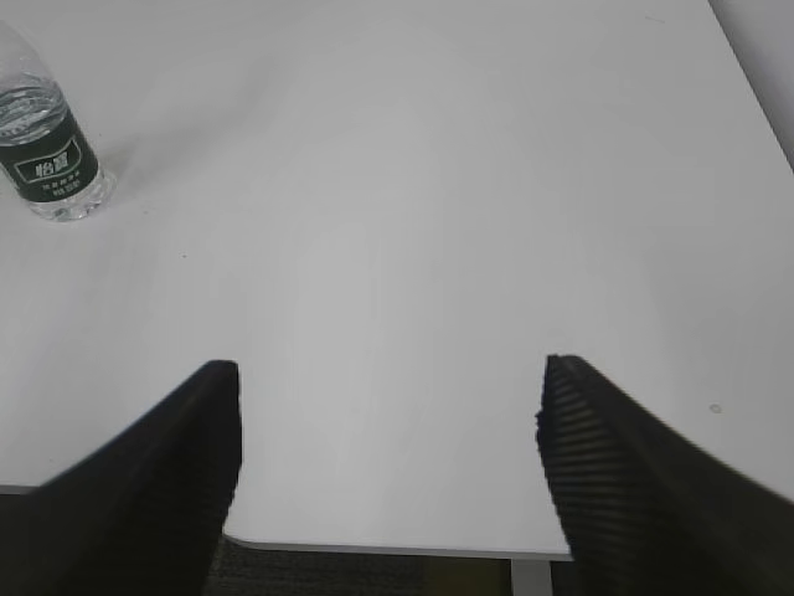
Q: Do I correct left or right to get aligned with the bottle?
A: Left
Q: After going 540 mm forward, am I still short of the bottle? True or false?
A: False
